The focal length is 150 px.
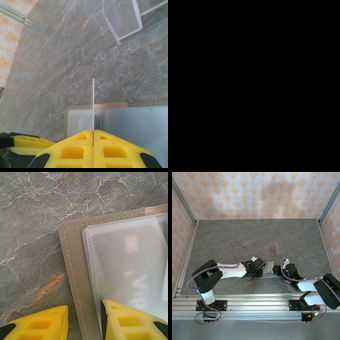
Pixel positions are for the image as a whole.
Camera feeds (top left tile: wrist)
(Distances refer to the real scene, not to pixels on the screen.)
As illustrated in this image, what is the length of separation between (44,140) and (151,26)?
0.611ft

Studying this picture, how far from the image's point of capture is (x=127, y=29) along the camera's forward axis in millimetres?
160

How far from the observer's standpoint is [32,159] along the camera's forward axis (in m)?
0.138

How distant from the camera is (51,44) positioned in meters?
0.353

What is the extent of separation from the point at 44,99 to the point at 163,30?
0.233 m

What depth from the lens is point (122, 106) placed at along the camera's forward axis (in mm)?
142

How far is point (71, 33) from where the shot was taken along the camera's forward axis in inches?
11.12

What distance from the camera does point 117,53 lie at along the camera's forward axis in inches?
6.65

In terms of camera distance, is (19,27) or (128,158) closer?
(128,158)

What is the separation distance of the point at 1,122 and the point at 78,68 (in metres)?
0.434

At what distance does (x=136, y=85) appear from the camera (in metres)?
0.136

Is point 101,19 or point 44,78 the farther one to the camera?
point 44,78

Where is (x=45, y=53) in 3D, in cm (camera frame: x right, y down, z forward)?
(-9.6, -7.6, 37.1)

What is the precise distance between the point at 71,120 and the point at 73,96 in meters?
0.033

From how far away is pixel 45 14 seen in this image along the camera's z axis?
1.559 feet

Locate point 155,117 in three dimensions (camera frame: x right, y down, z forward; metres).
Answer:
(0.055, 0.026, 0.111)

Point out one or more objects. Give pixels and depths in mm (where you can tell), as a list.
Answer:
- credit card [93, 102]
- table [66, 61]: 265 mm
- open card holder [141, 120]: 120 mm

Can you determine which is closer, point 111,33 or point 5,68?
point 111,33
